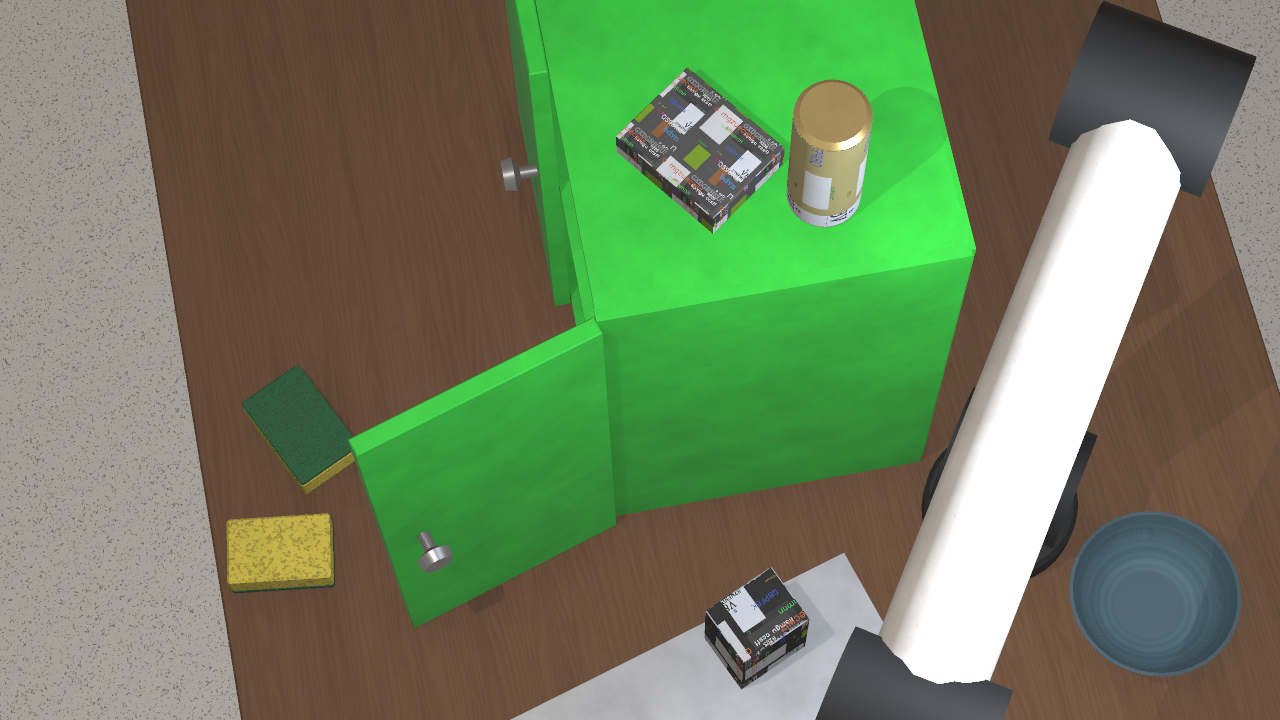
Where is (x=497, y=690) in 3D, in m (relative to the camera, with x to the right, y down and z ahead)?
(-0.119, 0.277, 2.269)

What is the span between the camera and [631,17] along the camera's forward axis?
78.22 inches

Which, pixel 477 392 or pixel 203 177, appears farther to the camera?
pixel 203 177

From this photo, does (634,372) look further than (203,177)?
No

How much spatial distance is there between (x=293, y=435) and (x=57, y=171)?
1.02 m

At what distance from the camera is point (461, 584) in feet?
7.36

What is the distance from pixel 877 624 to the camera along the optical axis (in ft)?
7.49

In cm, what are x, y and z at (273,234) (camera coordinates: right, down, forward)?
(-32.7, -11.2, 242.0)

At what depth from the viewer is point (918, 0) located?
8.188 feet

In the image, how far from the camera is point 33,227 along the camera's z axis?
3.19m

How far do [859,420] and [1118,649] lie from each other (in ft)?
0.98

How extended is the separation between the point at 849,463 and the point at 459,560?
353 mm

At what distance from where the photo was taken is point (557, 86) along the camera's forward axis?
1.97 meters

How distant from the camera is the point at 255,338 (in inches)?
93.90

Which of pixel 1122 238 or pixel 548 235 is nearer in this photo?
pixel 1122 238

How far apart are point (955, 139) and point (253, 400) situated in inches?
26.35

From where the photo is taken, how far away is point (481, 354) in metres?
2.38
